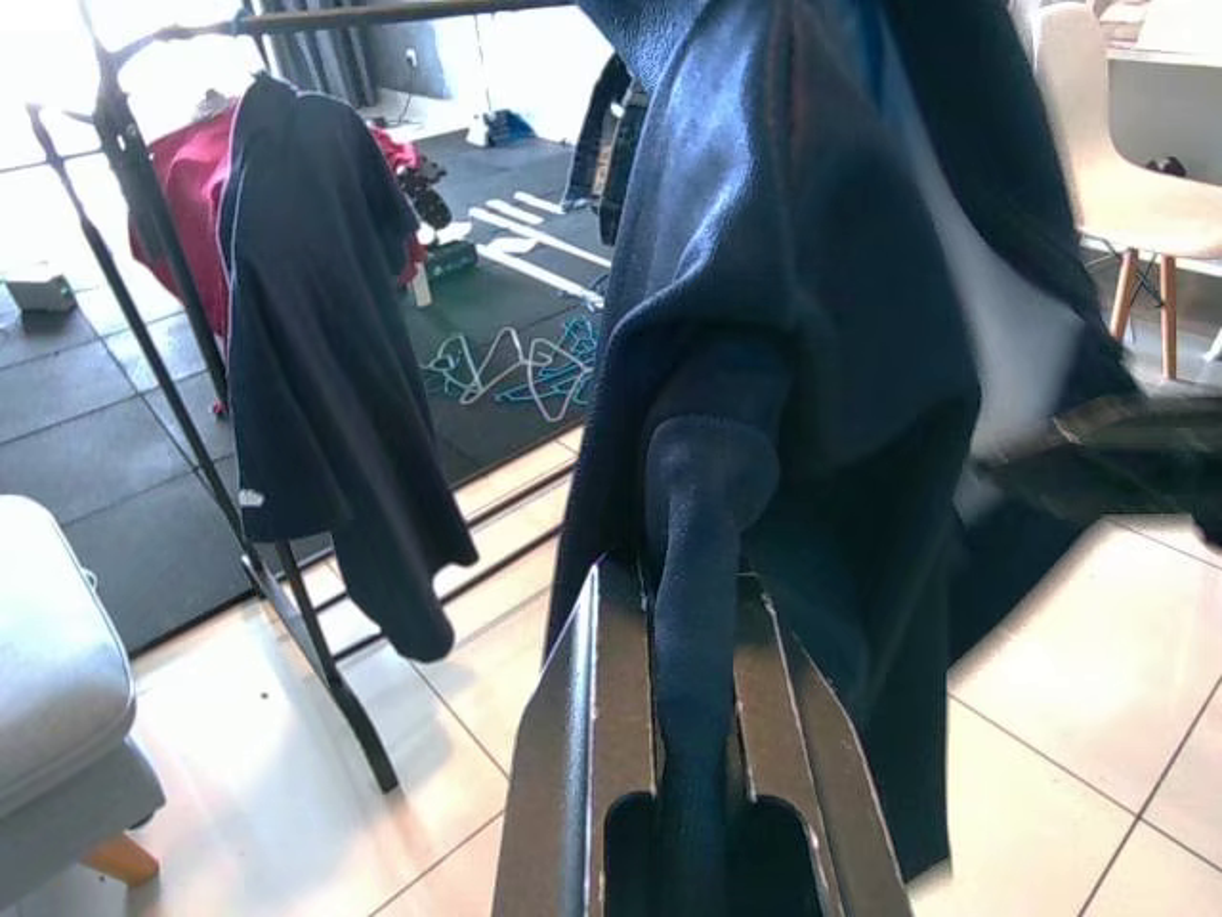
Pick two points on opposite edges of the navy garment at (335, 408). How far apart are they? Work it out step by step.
Actual span ~ 62.3 cm
Edge pixels: (278, 83), (373, 617)
Span in pixels = sqrt((373 - 278)**2 + (617 - 83)**2) = 542 px
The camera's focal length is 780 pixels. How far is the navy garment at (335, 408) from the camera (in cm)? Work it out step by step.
Depth = focal length * actual span / span in pixels = 780 * 62.3 / 542 = 89.7 cm
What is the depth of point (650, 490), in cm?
8.9
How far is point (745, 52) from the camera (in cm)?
10.5
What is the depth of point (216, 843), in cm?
95.8
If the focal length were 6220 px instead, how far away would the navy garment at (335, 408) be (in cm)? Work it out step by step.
Depth = focal length * actual span / span in pixels = 6220 * 62.3 / 542 = 715.0 cm
